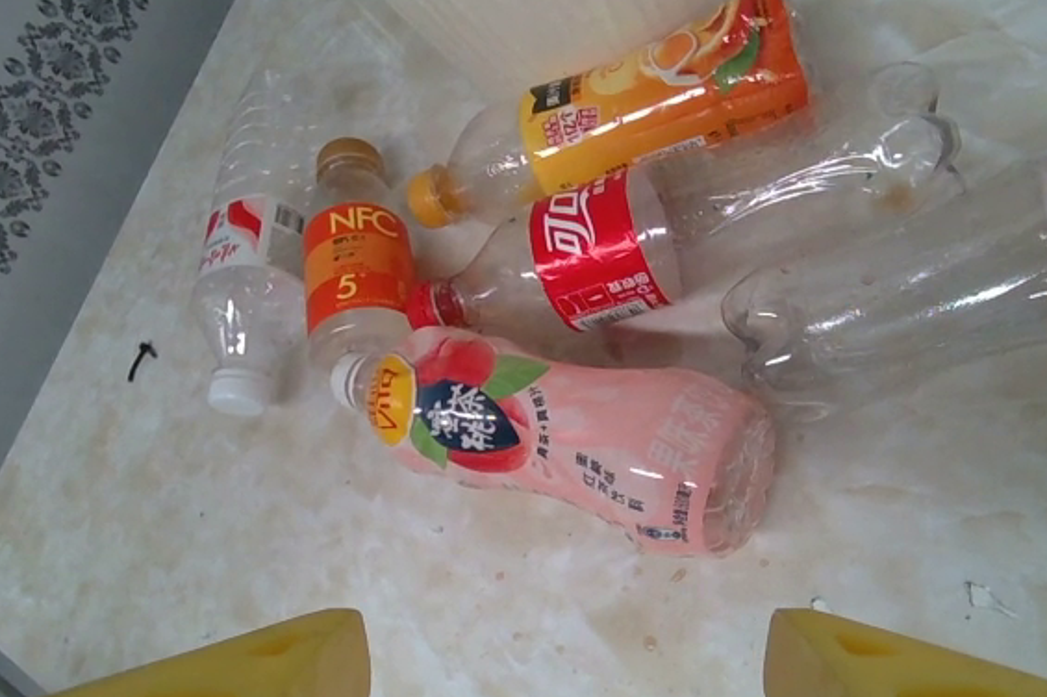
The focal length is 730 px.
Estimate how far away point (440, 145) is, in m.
0.454
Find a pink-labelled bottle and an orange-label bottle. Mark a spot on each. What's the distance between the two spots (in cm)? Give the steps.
Pink-labelled bottle: at (664, 453), depth ≈ 23.9 cm
Orange-label bottle: at (360, 264), depth ≈ 36.4 cm
Difference across the image ≈ 15.7 cm
Depth difference = 36.4 − 23.9 = 12.5 cm
Distance = √(difference across the image² + depth difference²) = √(15.7² + 12.5²) = 20.1 cm
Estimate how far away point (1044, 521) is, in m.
0.240
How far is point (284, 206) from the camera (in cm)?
43.0
